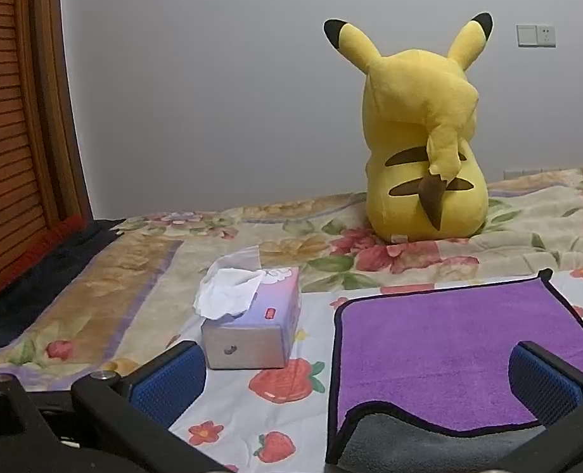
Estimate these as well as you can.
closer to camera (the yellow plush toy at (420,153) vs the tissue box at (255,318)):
the tissue box
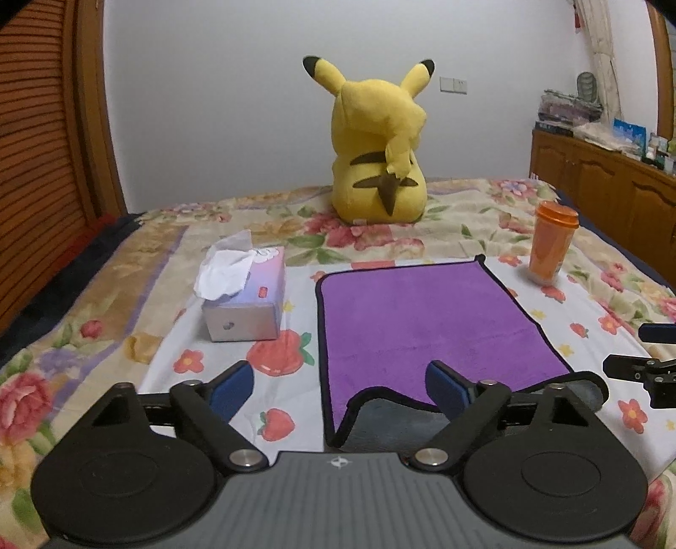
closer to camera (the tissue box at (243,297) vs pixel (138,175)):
the tissue box at (243,297)
